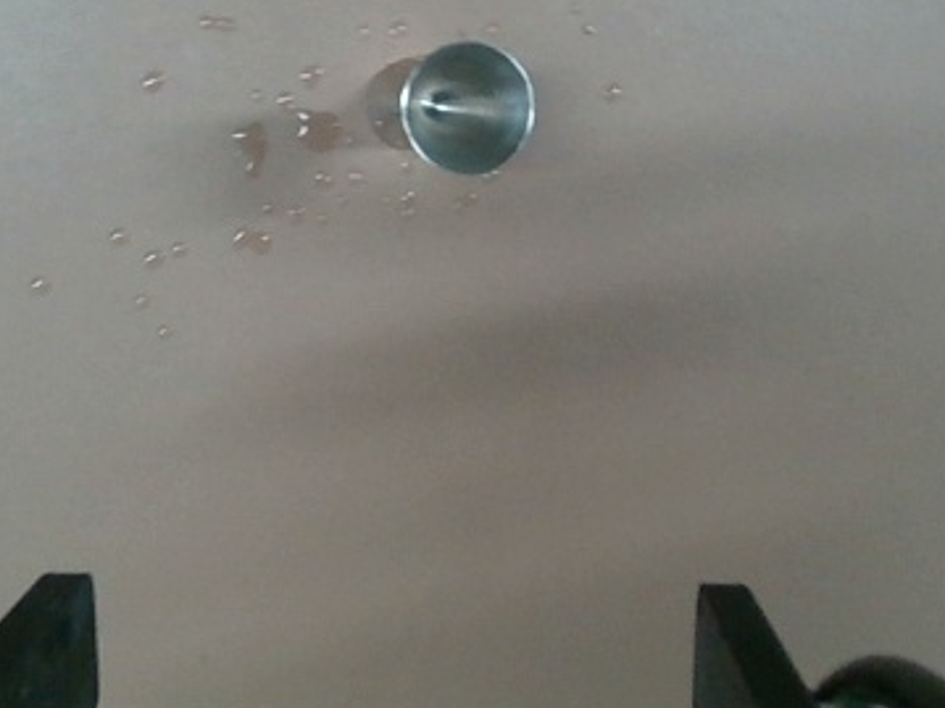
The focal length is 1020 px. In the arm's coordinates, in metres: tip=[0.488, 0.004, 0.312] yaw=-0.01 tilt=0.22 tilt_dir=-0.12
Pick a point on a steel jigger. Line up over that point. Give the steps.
Steel jigger: pixel (467, 106)
Going straight down, the gripper lands at: (292, 310)
Gap right in the image ≈ 0.058 m
Gap up in the image ≈ 0.090 m
Image right, in the arm's axes = (cos(yaw), sin(yaw)) = (cos(-0.01), sin(-0.01)) = (1.000, -0.010)
Image up, in the arm's axes = (-sin(yaw), cos(yaw)) = (0.010, 1.000)
Move = gap right × image right + gap up × image up = 0.058 × (1.000, -0.010) + 0.090 × (0.010, 1.000) = (0.059, 0.089) m
New position = tip + move = (0.488, 0.004) + (0.059, 0.089) = (0.547, 0.093) m
Length of the move = √(0.059² + 0.089²) = 0.107 m
Already lined up (within 0.02 m)? 0.107 ≥ 0.02, so no
